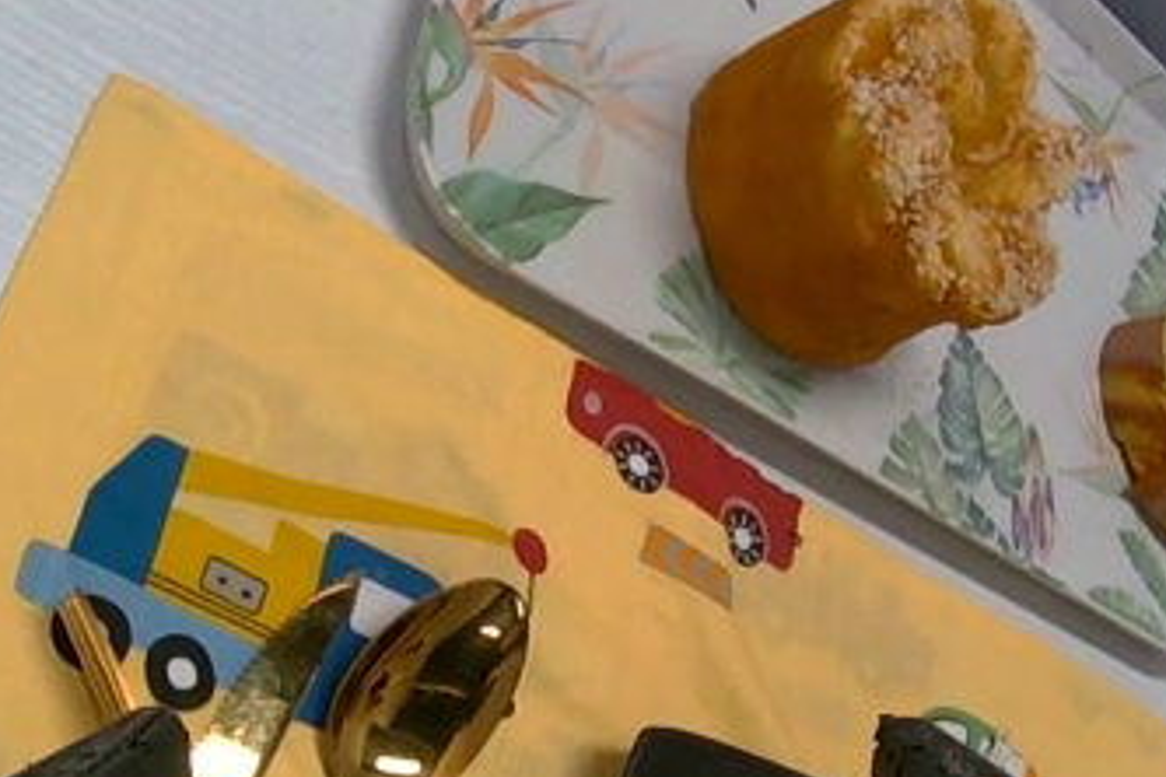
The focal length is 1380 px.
Imagine arms parked at each side of the frame. Which arm, left or right, would need to stretch more to reach the orange muffin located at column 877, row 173?
left
Is the horizontal gap from the orange muffin to the left edge bigger than half the image width?
yes
